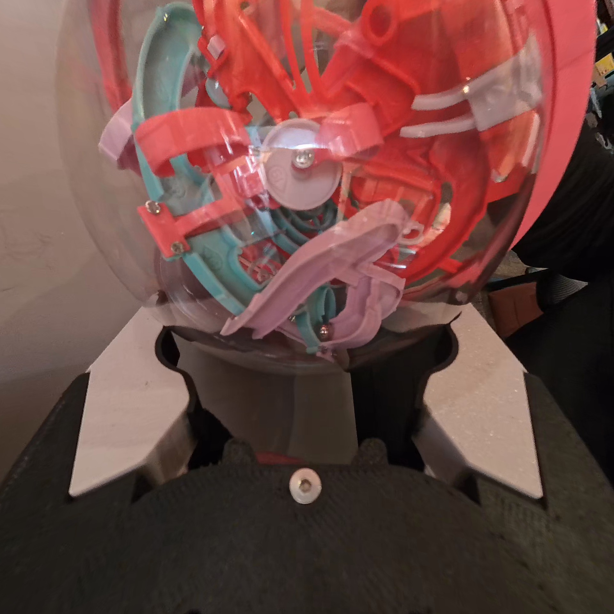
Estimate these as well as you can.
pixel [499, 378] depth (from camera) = 7.6 cm.
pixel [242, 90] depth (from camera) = 5.9 cm.
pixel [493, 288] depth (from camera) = 178.8 cm.
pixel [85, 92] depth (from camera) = 15.8 cm.
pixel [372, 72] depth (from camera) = 5.6 cm.
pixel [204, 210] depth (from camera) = 6.4 cm.
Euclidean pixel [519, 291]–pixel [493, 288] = 16.1 cm.
